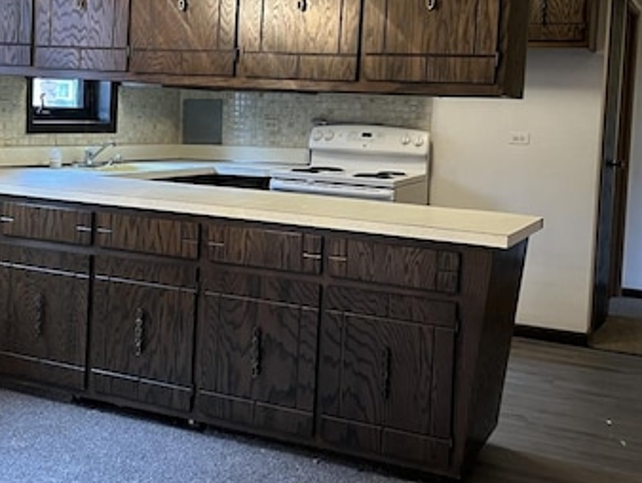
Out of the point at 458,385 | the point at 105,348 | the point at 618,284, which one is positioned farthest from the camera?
the point at 618,284

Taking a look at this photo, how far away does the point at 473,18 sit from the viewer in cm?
308

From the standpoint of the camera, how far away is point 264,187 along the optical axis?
211 inches

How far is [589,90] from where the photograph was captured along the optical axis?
16.7ft

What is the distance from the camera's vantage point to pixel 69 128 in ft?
16.3

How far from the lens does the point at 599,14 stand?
4.93 meters

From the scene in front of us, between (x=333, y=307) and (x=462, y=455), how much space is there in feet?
2.21

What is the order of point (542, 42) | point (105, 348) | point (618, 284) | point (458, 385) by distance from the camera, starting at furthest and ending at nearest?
point (618, 284)
point (542, 42)
point (105, 348)
point (458, 385)

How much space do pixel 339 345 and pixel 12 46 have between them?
6.55ft

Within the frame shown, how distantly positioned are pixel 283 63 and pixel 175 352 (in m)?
1.23

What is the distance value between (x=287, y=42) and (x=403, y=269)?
39.3 inches

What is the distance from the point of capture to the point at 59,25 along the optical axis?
12.3 feet

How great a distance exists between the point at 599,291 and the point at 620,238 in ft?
3.91

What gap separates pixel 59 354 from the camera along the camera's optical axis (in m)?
3.76

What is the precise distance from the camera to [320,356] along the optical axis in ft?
10.8

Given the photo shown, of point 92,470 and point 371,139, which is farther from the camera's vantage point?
point 371,139

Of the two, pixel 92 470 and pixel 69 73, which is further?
pixel 69 73

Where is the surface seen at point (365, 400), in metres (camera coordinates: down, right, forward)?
(0.57, 0.16, 3.25)

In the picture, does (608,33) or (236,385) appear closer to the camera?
(236,385)

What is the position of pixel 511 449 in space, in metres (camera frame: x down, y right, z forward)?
(0.81, 0.75, 3.58)

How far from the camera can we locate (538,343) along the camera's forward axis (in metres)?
5.31

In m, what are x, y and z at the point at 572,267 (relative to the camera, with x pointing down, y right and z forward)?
(0.14, 1.48, 5.26)

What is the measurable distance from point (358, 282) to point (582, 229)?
248 centimetres
